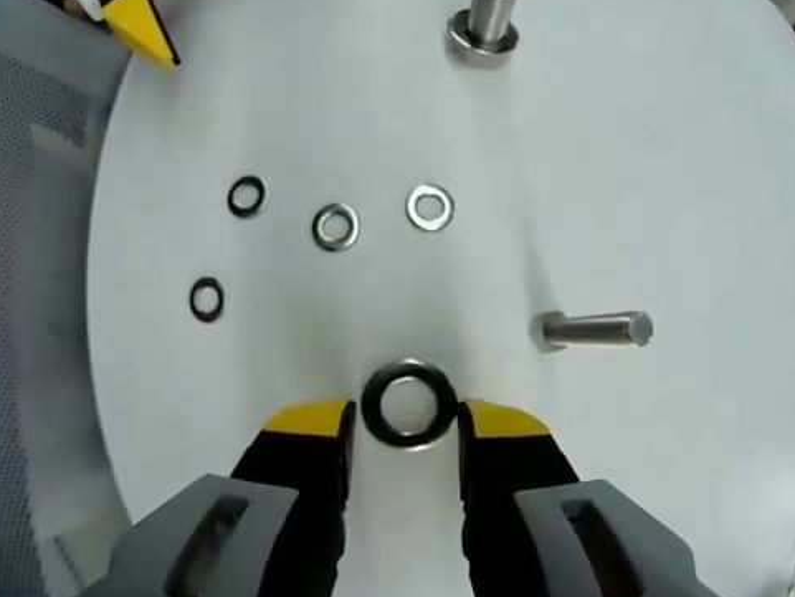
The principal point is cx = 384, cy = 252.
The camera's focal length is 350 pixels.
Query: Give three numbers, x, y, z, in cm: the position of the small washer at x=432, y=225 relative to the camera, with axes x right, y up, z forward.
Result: 1.7, 1.0, 13.7
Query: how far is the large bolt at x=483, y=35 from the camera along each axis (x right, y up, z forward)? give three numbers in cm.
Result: 4.4, 10.2, 13.8
